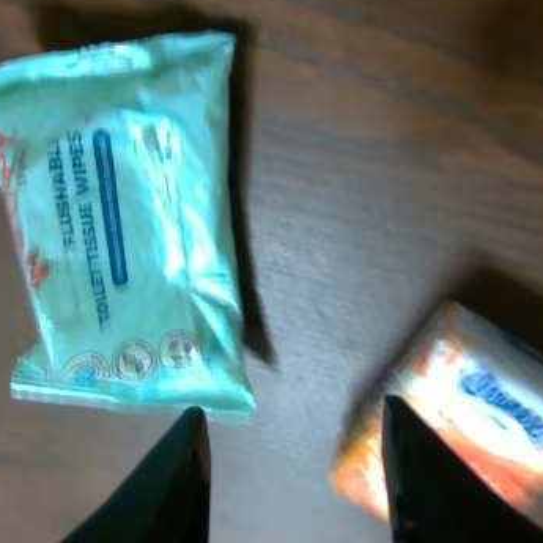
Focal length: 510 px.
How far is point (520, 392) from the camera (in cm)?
13.9
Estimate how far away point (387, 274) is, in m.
0.168
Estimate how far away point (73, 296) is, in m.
0.157
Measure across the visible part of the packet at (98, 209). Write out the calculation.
True size: about 11.3 cm
Edges: (89, 48), (109, 406)
Size in the image = sqrt((109 - 89)^2 + (406 - 48)^2) = 359 px
